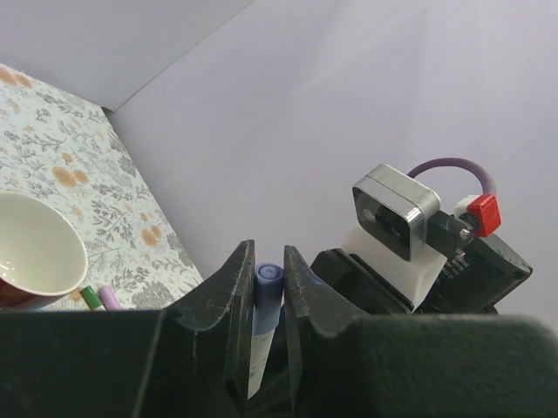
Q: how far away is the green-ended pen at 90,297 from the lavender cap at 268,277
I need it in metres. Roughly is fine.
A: about 0.39 metres
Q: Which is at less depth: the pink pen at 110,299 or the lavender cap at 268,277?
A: the lavender cap
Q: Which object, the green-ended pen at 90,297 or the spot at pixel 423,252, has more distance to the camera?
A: the green-ended pen at 90,297
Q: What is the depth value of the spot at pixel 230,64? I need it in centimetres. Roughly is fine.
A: about 80 centimetres
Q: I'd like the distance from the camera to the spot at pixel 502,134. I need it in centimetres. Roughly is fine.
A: about 68 centimetres
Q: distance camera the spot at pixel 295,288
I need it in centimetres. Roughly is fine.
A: about 9 centimetres
